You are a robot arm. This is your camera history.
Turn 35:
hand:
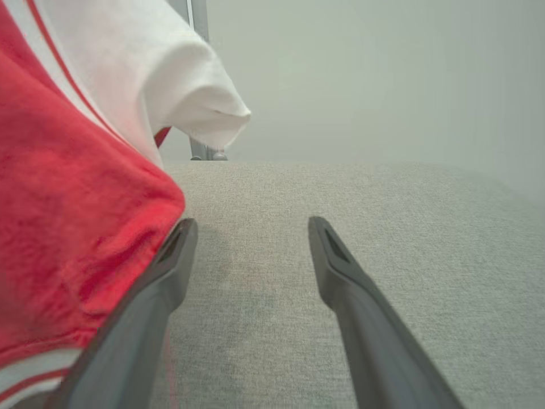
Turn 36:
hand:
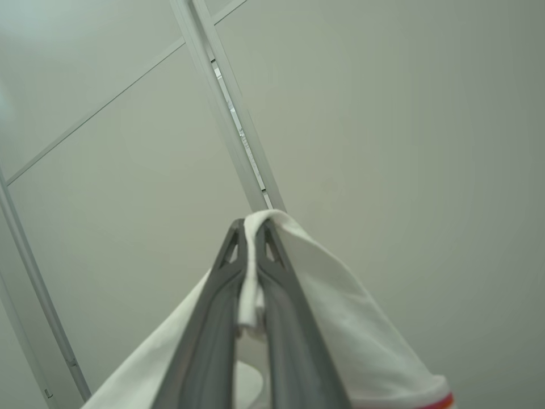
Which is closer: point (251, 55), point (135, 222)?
point (251, 55)
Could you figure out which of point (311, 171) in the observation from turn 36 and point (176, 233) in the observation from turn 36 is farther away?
point (176, 233) in the observation from turn 36
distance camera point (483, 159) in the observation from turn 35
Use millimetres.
750 mm
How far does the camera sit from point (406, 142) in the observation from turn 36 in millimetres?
483 mm
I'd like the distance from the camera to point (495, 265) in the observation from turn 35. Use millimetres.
257 mm
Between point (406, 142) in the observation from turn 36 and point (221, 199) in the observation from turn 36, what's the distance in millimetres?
346 mm
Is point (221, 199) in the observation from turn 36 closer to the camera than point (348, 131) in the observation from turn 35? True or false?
true
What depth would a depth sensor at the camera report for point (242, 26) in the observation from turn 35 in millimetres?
588 mm
